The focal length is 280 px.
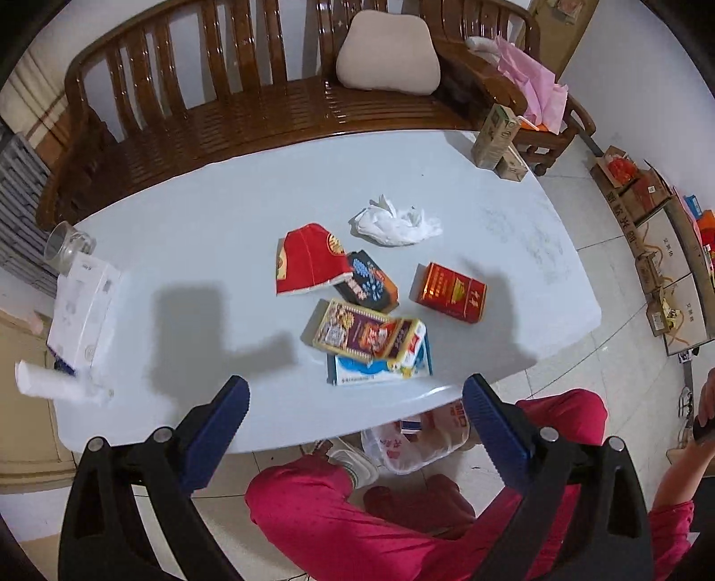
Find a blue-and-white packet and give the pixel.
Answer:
(380, 369)

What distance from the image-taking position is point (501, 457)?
71 millimetres

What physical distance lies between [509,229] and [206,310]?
50.2cm

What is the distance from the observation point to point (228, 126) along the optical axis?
78.6 cm

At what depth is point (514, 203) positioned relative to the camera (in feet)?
1.43

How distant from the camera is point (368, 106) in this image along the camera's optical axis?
84.4 centimetres

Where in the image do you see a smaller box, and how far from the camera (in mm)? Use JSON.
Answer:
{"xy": [511, 167], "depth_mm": 421}

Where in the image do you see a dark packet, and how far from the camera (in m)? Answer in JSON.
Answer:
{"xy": [368, 288], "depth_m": 0.335}

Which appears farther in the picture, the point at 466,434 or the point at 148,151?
the point at 148,151

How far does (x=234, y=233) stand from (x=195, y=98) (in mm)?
1054

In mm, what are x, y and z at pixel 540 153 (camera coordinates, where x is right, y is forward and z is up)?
(1001, 1076, 799)

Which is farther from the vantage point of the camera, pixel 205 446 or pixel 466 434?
pixel 466 434

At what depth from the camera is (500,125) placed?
351mm

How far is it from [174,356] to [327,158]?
0.41 meters

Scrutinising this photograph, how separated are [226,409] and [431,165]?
0.50m

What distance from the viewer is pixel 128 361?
0.30 metres

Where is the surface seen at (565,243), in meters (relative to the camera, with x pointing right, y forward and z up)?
(0.419, 0.420, 0.113)

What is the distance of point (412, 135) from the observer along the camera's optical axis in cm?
47.6

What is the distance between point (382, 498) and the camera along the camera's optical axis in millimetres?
639
